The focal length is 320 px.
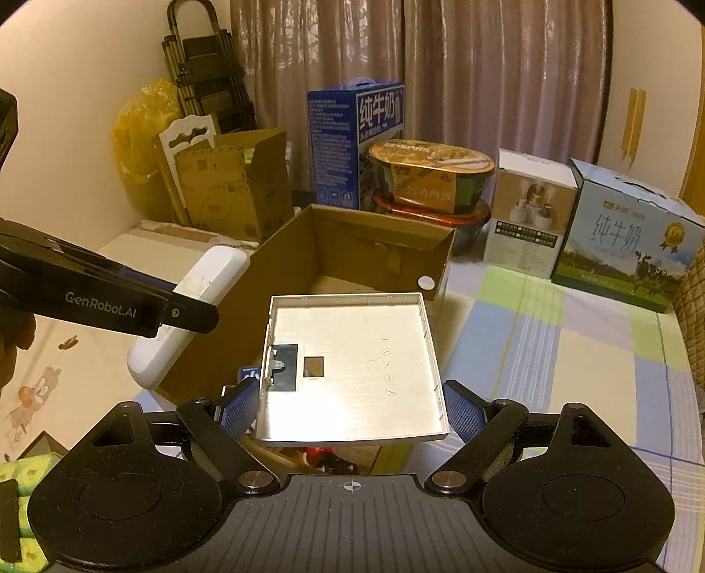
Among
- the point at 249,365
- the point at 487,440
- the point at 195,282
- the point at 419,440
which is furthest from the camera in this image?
the point at 249,365

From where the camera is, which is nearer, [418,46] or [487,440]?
[487,440]

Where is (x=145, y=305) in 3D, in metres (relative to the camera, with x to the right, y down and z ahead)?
(-0.088, 0.000, 0.121)

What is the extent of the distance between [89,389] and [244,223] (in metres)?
0.819

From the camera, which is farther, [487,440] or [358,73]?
[358,73]

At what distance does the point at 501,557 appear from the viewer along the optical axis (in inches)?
1.38

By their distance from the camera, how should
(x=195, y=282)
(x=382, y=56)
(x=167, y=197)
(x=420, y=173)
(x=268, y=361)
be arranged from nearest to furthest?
(x=268, y=361) < (x=195, y=282) < (x=420, y=173) < (x=382, y=56) < (x=167, y=197)

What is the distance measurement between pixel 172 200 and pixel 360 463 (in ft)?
4.511

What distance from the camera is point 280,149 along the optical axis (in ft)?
3.784

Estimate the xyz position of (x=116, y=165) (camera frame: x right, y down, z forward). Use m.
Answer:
(-1.098, -0.649, 1.150)

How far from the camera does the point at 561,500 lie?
0.143 ft

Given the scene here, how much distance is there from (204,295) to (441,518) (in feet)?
0.615

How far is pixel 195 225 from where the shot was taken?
1.301 meters

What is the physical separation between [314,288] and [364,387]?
38.3 centimetres

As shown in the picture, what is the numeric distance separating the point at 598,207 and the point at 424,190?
283mm

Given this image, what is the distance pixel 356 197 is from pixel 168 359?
0.453m

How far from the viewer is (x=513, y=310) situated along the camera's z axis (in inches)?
18.27

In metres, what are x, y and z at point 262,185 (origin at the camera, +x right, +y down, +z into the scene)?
(-0.331, -0.443, 1.140)

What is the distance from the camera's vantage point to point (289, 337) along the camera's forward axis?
161mm

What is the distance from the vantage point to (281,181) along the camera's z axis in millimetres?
1245

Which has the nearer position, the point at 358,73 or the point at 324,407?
the point at 324,407

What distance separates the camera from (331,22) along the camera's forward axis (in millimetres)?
1134

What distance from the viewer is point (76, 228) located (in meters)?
1.077
